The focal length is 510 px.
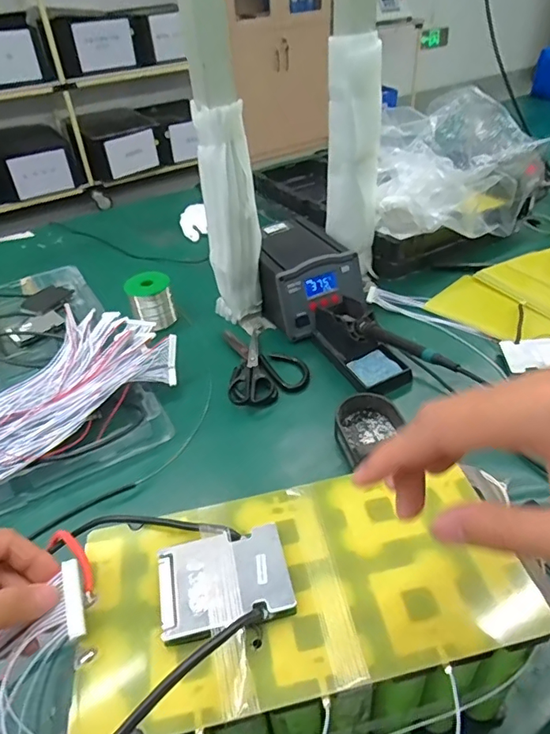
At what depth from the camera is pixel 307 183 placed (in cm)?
122.4

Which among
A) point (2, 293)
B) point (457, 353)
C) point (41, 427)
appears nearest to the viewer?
point (41, 427)

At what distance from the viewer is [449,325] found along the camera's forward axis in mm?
743

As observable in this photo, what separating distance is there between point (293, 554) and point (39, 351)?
0.566 meters

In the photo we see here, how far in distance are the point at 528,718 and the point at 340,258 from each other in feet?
1.812

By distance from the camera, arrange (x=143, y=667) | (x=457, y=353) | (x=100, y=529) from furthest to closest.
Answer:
(x=457, y=353)
(x=100, y=529)
(x=143, y=667)

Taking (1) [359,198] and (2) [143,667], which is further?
(1) [359,198]

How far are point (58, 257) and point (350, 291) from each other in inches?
25.67

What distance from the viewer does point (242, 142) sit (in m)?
0.639

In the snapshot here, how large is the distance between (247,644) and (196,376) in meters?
0.447

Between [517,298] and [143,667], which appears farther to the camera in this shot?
[517,298]

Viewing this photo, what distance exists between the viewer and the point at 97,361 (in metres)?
0.667

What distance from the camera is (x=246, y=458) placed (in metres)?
0.607

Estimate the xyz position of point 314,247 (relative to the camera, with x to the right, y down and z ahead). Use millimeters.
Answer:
(61, -182, 775)

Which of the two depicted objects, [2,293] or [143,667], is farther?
[2,293]

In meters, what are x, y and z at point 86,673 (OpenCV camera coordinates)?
(-0.108, 0.175, 0.291)

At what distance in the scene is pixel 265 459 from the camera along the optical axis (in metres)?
0.605

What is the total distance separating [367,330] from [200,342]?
26.7 cm

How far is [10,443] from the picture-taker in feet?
1.868

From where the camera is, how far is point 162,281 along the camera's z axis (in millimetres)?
793

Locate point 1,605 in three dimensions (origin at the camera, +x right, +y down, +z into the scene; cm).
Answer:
(-14.3, 12.4, 26.6)

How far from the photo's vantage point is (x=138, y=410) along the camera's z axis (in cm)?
64.1

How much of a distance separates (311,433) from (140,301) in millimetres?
341
